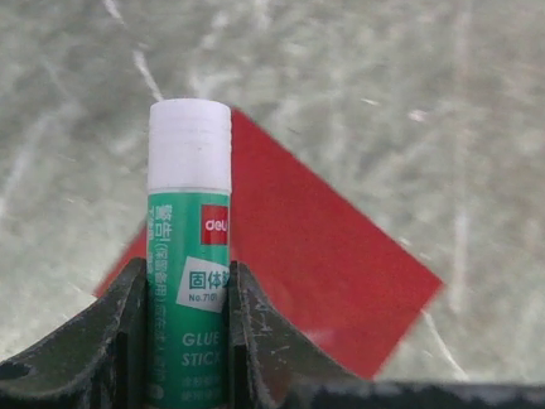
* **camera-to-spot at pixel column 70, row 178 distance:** 0.24 meters
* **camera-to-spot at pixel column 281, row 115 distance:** 0.27 meters
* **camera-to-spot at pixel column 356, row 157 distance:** 0.29 meters
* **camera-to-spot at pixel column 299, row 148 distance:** 0.27 meters
